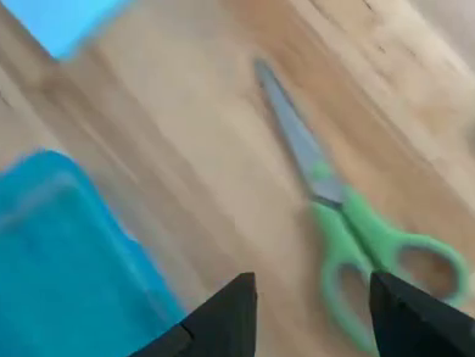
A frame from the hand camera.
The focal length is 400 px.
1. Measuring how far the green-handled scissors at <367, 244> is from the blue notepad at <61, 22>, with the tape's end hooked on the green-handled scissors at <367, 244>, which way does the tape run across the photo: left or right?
left
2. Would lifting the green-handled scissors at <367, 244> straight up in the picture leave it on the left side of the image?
no
